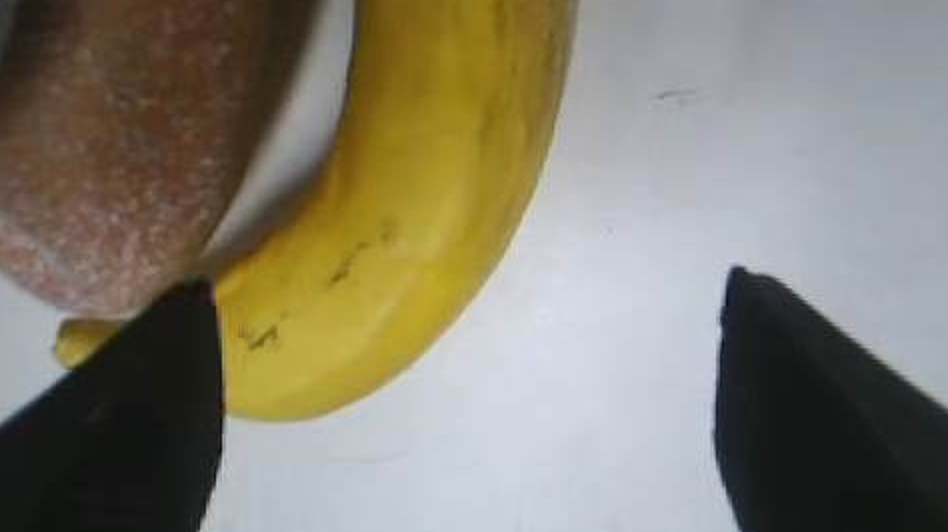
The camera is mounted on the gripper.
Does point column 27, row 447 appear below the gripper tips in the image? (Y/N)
Y.
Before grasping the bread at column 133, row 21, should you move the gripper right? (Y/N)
N
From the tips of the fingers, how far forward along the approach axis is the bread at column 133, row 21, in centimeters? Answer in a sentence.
Only counting the approach direction, the bread at column 133, row 21 is forward of the fingertip plane by 6.1 cm.
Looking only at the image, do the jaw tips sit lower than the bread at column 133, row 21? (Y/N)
Y.
